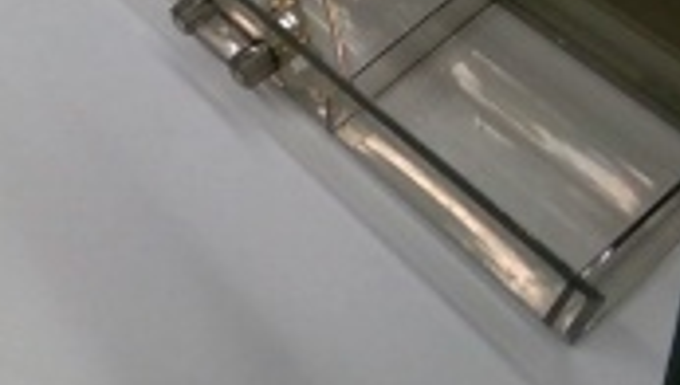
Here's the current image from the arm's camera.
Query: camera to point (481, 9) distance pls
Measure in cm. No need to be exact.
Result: 25 cm
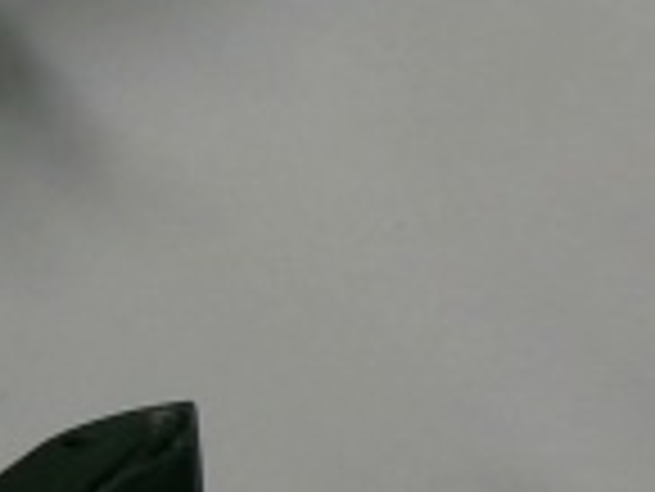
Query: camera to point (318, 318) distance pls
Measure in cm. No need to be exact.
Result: 23 cm
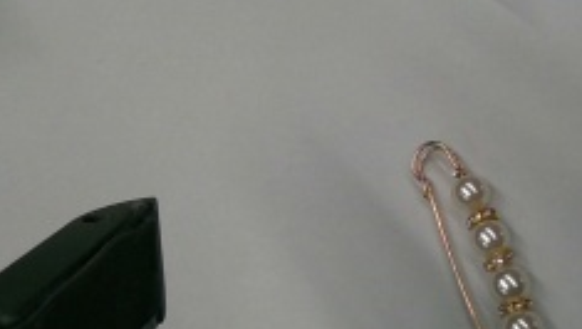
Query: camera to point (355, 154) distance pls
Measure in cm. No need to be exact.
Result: 18 cm
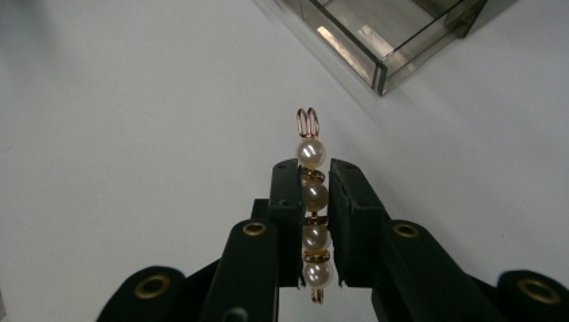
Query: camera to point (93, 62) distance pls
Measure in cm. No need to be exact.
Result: 22 cm
